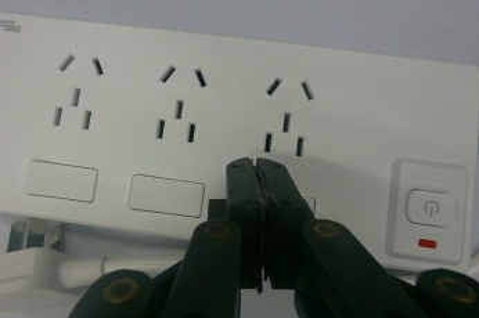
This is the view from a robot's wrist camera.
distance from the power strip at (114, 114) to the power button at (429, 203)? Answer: 13.0 centimeters
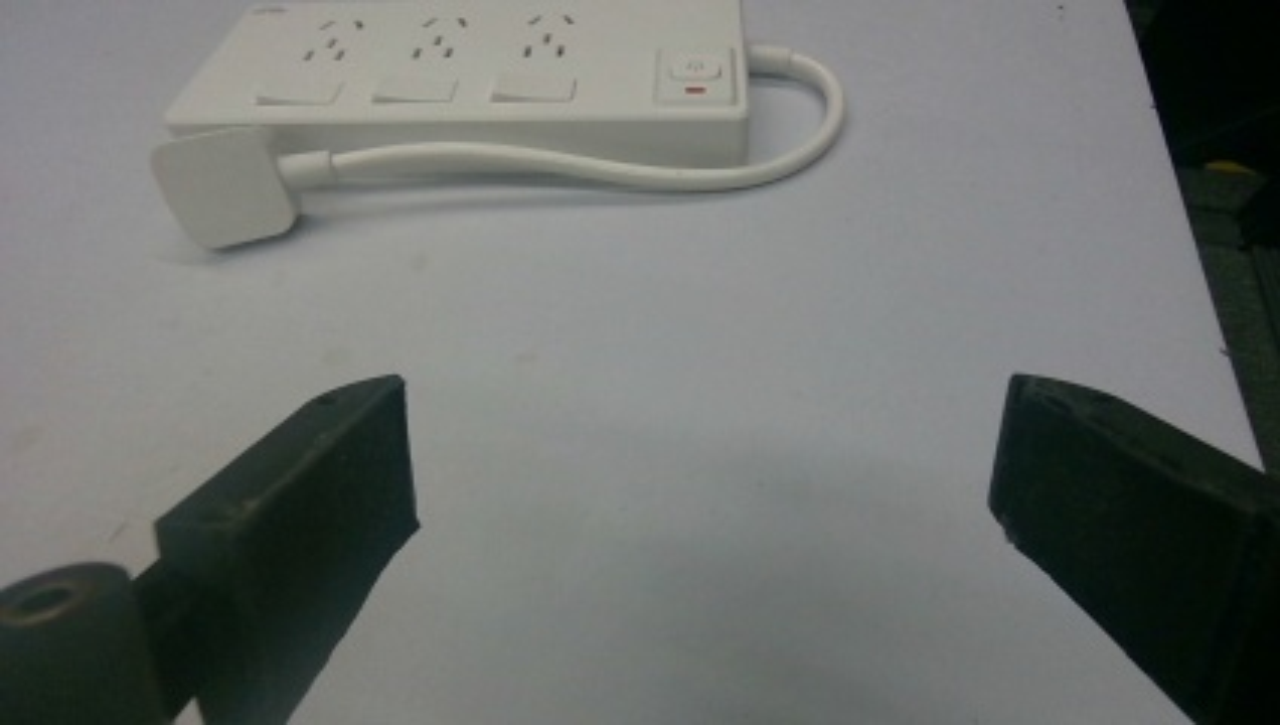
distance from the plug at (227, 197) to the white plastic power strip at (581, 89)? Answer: 12.5 centimeters
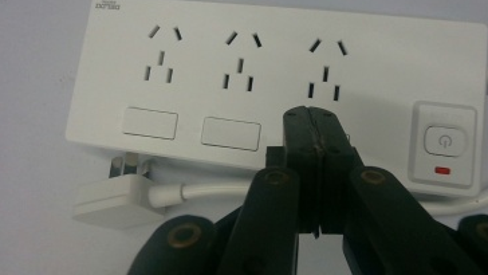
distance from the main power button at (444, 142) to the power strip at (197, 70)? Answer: 12.7 centimeters
